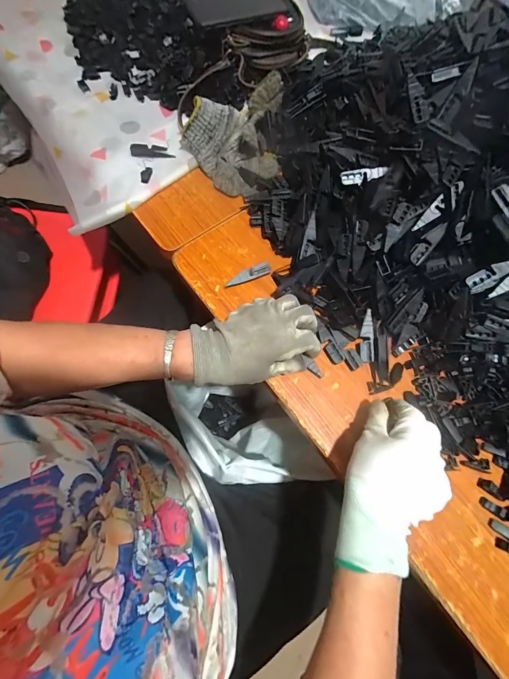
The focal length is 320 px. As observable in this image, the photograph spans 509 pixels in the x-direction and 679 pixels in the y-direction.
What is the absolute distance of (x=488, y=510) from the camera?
366 mm

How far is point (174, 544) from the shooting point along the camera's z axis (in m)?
0.32

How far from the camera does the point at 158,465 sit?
393mm

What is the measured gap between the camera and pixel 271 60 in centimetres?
52.7

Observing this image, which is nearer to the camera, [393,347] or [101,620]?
[101,620]

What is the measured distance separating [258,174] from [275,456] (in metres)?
0.47

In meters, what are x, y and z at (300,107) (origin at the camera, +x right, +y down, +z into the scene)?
(0.070, -0.354, 0.462)

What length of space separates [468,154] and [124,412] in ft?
1.75

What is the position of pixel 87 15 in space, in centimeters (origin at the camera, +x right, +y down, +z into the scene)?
(-30.5, -59.3, 54.8)

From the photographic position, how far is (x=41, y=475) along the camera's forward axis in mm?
238

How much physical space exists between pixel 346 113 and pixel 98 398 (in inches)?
20.88

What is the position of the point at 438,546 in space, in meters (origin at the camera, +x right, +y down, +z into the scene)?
(0.198, 0.219, 0.357)

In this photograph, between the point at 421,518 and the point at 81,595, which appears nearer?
the point at 81,595

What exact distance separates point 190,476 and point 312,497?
7.75 inches

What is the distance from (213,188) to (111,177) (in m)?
0.15

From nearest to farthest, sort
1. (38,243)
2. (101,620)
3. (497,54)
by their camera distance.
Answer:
(101,620)
(497,54)
(38,243)

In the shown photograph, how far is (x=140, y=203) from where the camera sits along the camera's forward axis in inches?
18.08

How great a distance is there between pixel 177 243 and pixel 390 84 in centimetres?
33.3

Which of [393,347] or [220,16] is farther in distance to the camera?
[220,16]

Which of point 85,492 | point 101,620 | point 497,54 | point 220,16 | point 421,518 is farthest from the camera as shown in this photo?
point 220,16

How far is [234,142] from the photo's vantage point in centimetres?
45.0

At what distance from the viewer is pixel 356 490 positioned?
0.30 meters

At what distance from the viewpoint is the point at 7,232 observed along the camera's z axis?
1.965ft
